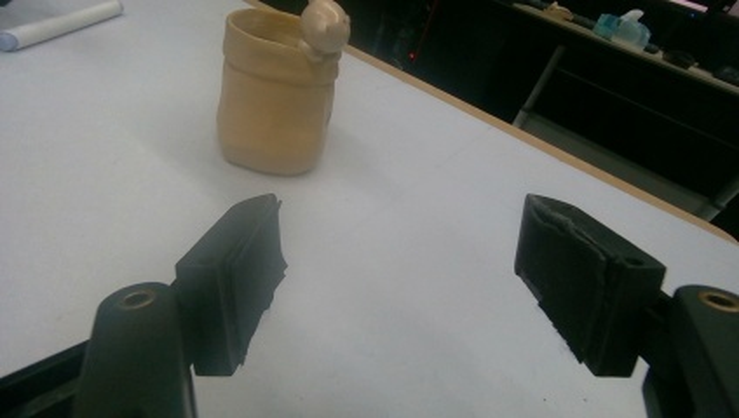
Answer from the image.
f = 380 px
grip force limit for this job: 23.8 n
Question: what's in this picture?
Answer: a gripper's two dark jaws reach over a white tabletop with a tan cup-like container that has a small figure on its rim, a white tube-shaped item at the upper left, and a dark desk in the background.

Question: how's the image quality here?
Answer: a bit hazy and soft

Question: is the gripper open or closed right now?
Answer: it's open, with a wide gap between the jaws.

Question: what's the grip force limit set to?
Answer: the grip force limit is 23.8 n.

Question: Camera-to-surface at <563, 394> range? In inches, please.
Answer: about 6.7 inches

Question: Work out whether the cup at <274, 96> or the surface at <657, 140> is the more distant one.
Answer: the surface at <657, 140>

